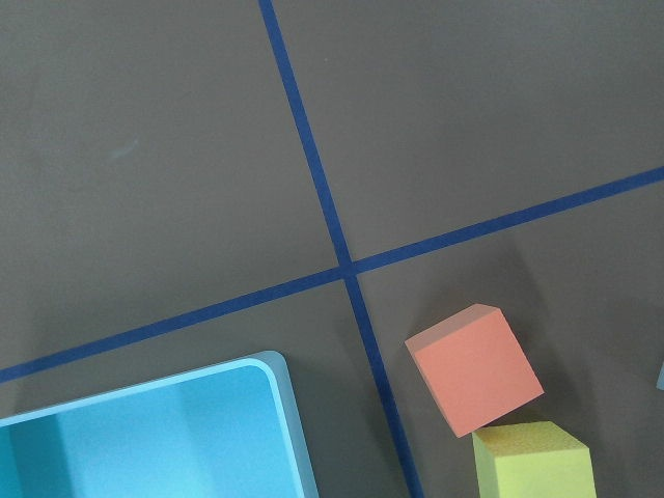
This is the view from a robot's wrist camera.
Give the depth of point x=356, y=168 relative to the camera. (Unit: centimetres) 37.9 cm
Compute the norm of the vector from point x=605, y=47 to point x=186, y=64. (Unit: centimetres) 33.2 cm
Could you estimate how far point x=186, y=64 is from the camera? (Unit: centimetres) 38.8 cm
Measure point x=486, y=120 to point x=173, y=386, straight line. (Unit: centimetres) 32.0 cm
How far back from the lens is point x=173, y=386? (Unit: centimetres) 37.5 cm
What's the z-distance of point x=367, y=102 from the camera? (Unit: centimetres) 38.1 cm
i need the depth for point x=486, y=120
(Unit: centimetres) 37.7 cm
